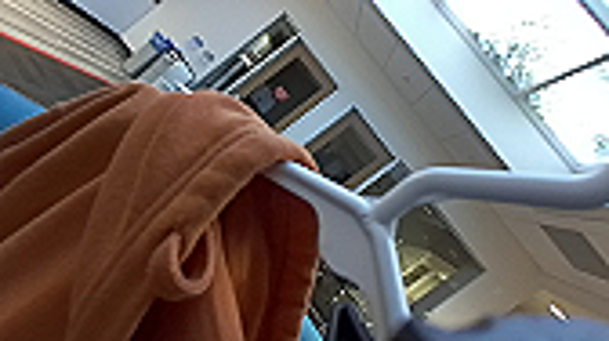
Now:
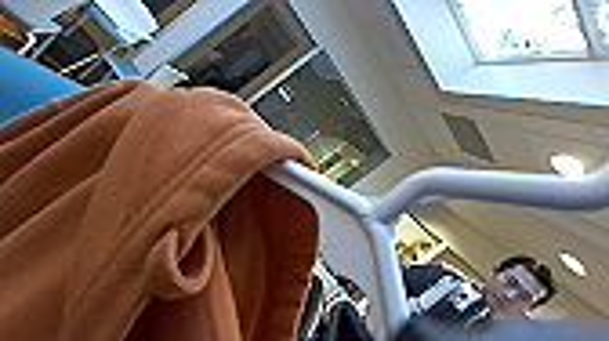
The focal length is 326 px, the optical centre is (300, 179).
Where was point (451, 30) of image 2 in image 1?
[535, 141]
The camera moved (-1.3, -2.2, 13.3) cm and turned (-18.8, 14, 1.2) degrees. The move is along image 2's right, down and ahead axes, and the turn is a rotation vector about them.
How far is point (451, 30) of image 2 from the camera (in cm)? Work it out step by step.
Match in image 1: (535, 141)
Lens distortion: small
With the camera's turn undone = (535, 141) rotated by (18.8, -14, -1.2) degrees = (443, 33)
Disparity in x = 443 − 451 = -8 px, too small to triangulate
Depth by eye ≈ 343.0 cm
